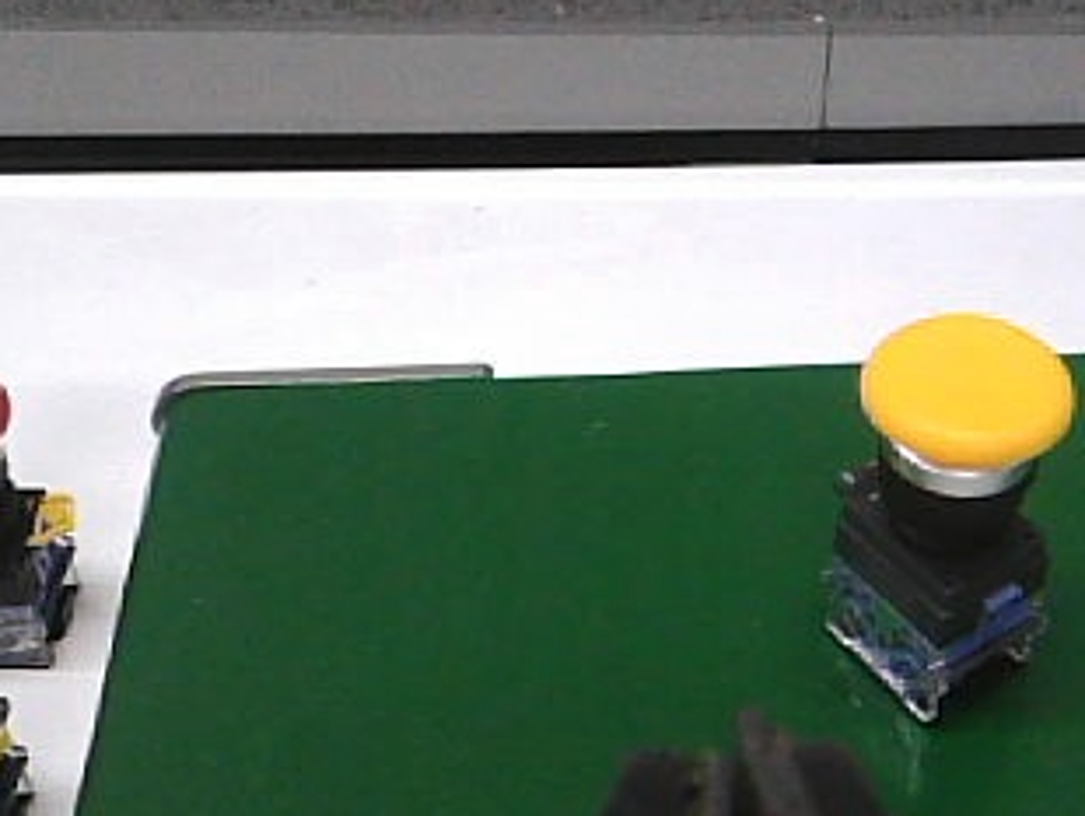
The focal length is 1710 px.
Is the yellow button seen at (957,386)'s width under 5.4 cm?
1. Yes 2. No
1.
